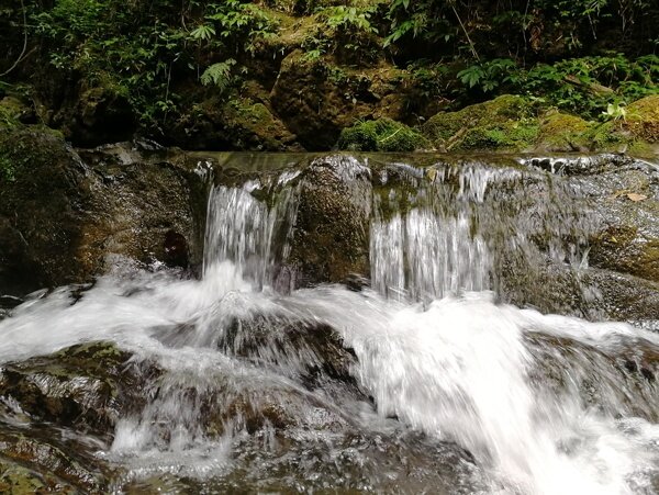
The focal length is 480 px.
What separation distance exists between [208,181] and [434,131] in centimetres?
307

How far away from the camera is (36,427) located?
243cm

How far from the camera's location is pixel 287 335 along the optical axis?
3303 millimetres

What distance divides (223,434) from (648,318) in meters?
3.15

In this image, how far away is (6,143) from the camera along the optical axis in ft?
16.0

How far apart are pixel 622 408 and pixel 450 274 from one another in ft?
5.25

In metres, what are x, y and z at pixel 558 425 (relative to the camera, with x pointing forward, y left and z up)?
(2.77, -1.32, -1.03)

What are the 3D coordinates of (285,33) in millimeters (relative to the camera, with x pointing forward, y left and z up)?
(7469, 693, 3338)

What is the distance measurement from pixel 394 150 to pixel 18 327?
4.48m

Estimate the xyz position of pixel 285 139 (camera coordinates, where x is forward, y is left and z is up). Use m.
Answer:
(7.12, 0.66, 1.60)

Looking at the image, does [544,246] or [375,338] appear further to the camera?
[544,246]

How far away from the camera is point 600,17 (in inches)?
267

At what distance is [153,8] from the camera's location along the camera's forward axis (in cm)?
780

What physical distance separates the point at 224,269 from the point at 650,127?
448 centimetres

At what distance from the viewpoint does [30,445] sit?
2.14 metres

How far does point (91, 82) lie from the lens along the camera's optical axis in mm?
6789

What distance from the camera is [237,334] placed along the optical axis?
334cm

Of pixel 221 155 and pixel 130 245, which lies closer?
pixel 130 245

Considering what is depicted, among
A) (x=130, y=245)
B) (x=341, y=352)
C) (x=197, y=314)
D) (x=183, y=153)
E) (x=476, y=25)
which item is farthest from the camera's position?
(x=476, y=25)

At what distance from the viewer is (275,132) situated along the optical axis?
7137 mm

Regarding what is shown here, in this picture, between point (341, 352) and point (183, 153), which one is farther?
point (183, 153)

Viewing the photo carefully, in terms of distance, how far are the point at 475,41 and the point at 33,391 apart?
699 centimetres

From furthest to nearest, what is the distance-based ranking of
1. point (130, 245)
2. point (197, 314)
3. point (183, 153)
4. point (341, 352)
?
point (183, 153) > point (130, 245) > point (197, 314) > point (341, 352)
